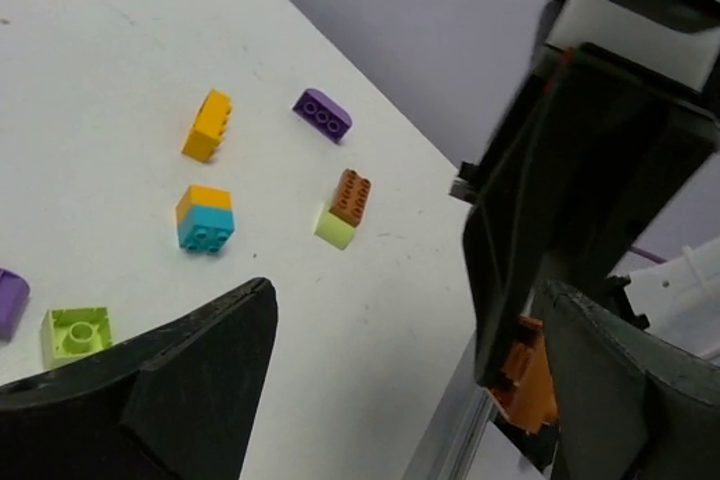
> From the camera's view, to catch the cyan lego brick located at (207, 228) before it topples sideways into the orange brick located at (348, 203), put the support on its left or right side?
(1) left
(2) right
(2)
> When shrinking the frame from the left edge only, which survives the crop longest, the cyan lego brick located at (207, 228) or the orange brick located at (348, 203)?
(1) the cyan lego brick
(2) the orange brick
(2)
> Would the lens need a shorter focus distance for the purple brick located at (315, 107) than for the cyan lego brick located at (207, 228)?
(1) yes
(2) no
(2)
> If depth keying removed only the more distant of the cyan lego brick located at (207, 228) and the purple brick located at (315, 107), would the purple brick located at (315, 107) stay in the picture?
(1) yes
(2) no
(2)
